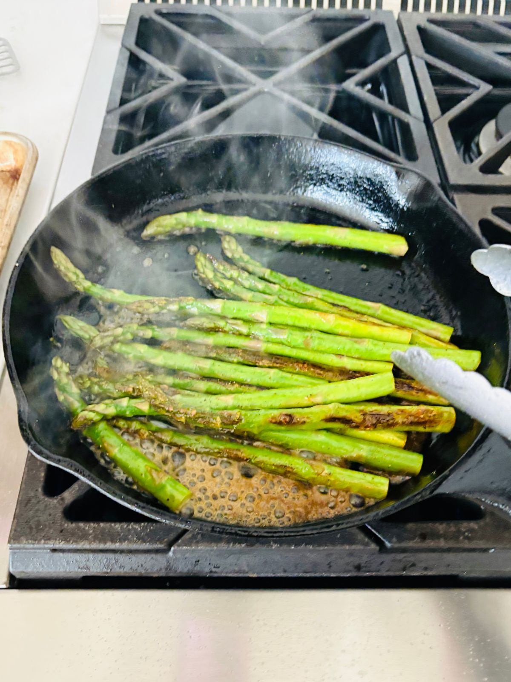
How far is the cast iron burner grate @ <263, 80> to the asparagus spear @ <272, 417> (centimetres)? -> ~29.9 cm
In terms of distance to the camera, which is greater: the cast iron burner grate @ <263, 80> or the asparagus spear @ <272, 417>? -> The cast iron burner grate
